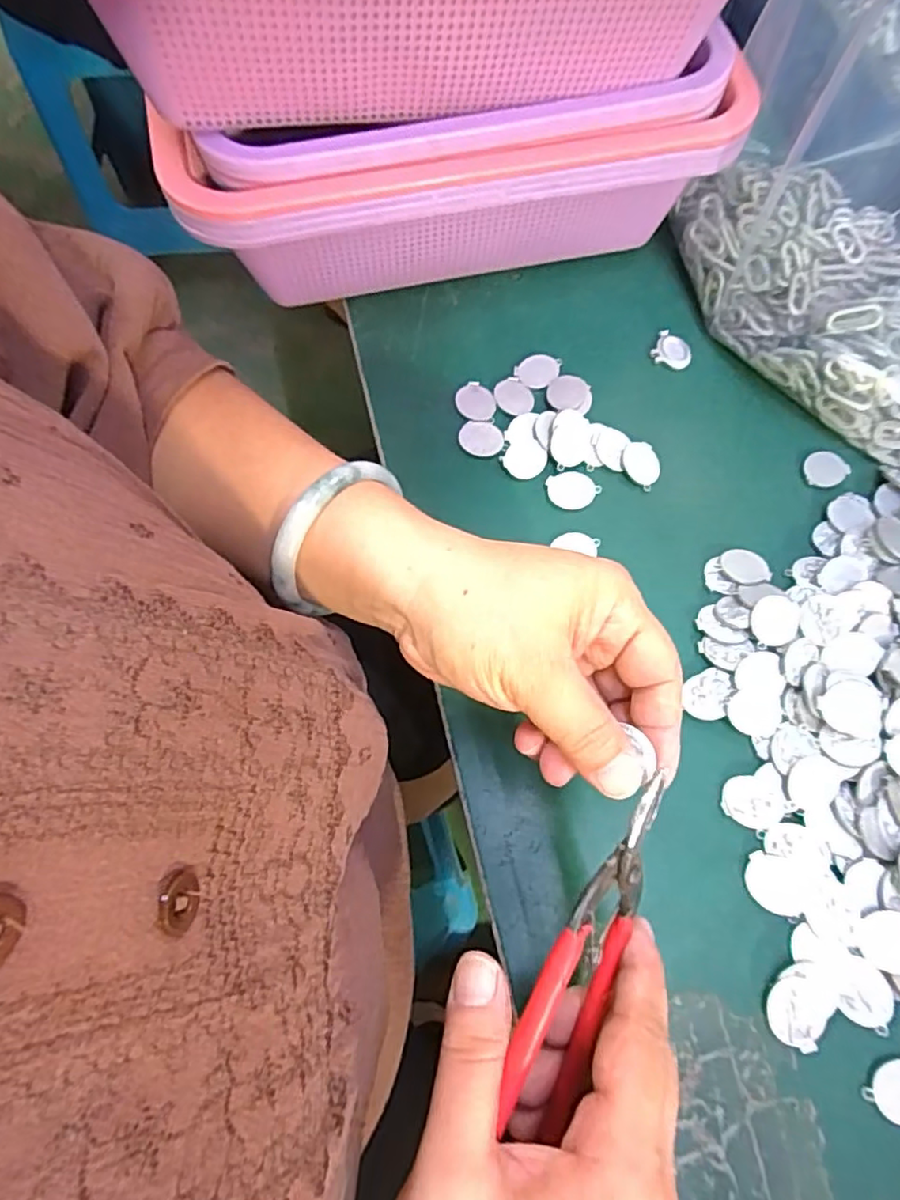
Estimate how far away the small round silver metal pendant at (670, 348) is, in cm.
37.1
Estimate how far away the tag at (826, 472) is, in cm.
34.3
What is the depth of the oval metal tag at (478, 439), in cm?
34.4
